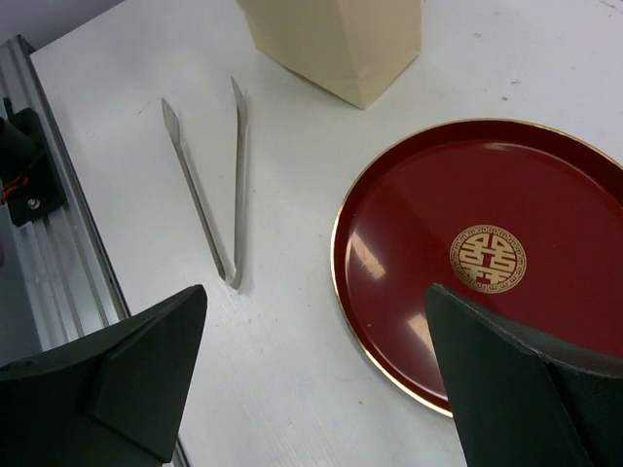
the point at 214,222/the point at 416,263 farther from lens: point at 214,222
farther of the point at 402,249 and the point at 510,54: point at 510,54
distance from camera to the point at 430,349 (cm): 34.5
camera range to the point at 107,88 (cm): 57.1
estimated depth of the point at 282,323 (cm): 38.3
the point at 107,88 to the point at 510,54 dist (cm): 56.6
